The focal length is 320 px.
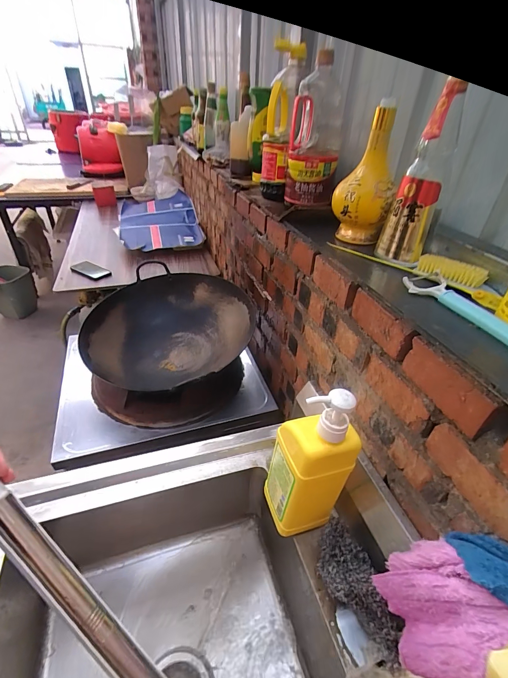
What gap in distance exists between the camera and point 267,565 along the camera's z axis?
2.130ft

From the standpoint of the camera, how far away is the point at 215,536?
684mm

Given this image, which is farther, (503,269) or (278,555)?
(278,555)

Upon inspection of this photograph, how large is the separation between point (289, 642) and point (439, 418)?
1.639 feet

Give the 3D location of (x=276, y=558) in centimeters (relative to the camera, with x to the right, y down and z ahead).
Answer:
(4.6, 45.5, 67.0)

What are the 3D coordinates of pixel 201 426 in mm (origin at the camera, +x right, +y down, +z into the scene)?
(-127, 212, 778)

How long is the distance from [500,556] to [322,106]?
77.1 centimetres

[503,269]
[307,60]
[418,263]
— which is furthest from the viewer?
[307,60]

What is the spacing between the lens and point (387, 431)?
1.475 ft

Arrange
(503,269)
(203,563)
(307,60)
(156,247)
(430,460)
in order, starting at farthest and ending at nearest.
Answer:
(156,247)
(307,60)
(203,563)
(503,269)
(430,460)

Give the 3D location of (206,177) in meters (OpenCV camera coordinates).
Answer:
(-0.191, -0.647, 1.298)

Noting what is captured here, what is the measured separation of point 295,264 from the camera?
663mm

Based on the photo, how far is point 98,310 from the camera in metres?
0.89

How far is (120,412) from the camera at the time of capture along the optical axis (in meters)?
0.77

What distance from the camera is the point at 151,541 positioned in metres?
0.65

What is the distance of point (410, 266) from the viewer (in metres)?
0.51

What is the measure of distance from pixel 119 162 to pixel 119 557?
7.379ft

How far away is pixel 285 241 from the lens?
0.70 m

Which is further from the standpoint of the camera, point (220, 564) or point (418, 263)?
point (220, 564)

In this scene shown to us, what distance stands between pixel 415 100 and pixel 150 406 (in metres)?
0.81

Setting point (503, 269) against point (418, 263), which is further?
point (418, 263)

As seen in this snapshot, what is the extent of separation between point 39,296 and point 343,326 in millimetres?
2607

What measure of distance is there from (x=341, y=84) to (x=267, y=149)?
0.21 m
